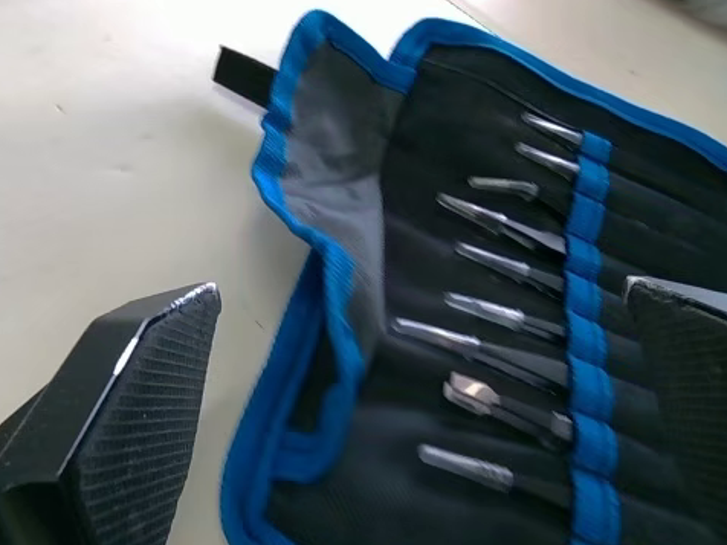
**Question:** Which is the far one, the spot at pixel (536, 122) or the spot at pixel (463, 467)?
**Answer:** The spot at pixel (536, 122).

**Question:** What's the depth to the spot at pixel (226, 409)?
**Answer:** Approx. 14.5 centimetres.

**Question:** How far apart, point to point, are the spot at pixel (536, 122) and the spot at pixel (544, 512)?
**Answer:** Approx. 14.7 centimetres.

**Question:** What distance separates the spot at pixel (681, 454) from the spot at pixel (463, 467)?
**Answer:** Approx. 6.8 centimetres.

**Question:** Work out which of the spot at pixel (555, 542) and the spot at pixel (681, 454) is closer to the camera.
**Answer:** The spot at pixel (681, 454).

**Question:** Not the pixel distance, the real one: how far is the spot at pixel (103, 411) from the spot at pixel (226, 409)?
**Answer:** Approx. 8.5 centimetres.

